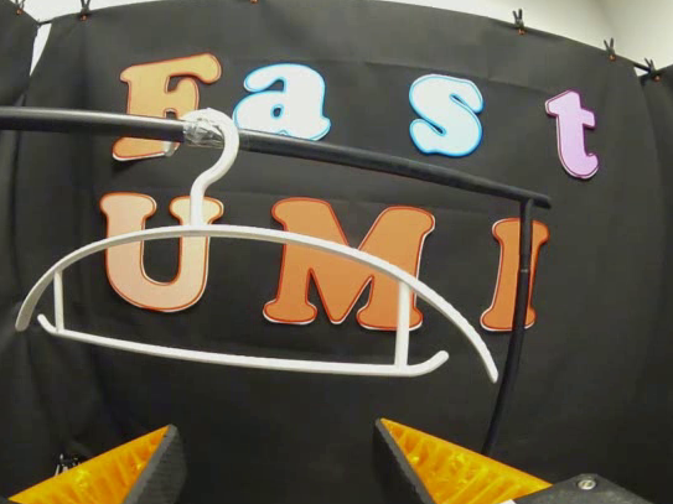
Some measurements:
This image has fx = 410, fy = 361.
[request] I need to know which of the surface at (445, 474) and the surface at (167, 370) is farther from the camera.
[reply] the surface at (167, 370)
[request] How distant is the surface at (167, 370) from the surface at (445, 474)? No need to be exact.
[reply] 996 mm
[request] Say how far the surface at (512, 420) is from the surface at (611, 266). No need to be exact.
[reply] 581 mm
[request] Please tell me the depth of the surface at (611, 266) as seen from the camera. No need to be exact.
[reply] 985 mm
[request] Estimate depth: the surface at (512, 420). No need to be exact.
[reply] 972 mm
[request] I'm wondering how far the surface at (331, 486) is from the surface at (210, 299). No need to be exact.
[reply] 713 mm
